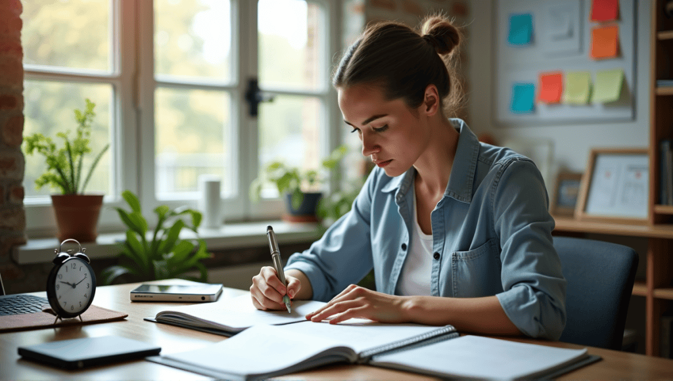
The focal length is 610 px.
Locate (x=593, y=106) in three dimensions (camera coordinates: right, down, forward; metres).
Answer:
(1.26, -0.41, 3.01)

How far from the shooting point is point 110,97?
257 centimetres

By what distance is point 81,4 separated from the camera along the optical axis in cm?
246

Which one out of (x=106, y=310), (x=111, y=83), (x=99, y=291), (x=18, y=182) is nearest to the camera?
(x=106, y=310)

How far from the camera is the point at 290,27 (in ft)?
10.2

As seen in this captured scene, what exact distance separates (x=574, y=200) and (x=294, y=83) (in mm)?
1527

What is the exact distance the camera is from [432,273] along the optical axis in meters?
1.45

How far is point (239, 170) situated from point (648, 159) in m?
1.87

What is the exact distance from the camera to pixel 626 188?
279 cm

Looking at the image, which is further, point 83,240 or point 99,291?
point 83,240

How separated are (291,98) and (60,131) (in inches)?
46.2

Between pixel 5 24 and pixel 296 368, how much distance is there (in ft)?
5.92

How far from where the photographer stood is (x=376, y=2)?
10.4ft

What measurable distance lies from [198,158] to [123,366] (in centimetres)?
199

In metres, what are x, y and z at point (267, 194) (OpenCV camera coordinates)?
(-0.35, 0.02, 3.11)

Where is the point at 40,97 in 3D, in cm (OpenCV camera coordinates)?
(-115, -36, 239)

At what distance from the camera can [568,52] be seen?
10.1ft

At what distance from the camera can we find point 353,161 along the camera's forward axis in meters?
3.18

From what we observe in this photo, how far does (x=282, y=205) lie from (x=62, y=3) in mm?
1351

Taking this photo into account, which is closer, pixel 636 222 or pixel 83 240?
pixel 83 240

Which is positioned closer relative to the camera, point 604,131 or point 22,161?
point 22,161

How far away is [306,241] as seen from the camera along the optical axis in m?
2.92

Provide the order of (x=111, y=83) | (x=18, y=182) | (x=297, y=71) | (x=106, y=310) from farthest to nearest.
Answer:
(x=297, y=71)
(x=111, y=83)
(x=18, y=182)
(x=106, y=310)
